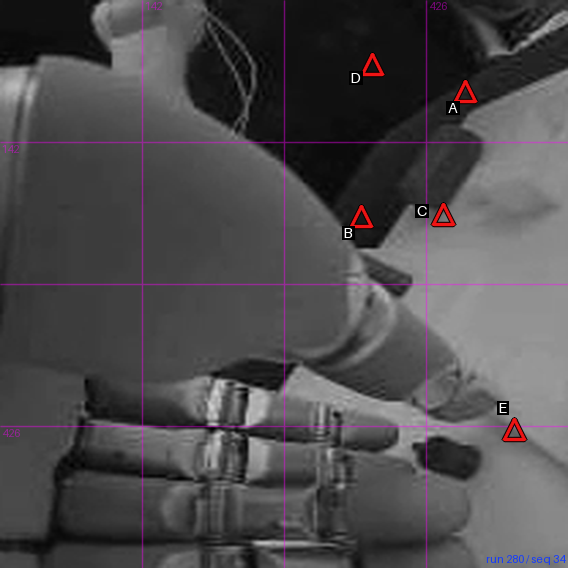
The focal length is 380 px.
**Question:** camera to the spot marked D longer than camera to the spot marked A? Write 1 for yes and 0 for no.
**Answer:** 1

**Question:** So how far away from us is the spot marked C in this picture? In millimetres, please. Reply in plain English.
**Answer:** 263 mm.

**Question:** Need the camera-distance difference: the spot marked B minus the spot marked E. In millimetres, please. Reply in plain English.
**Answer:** Approximately 381 mm.

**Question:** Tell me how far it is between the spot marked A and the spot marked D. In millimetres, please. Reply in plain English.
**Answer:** Close to 1254 mm.

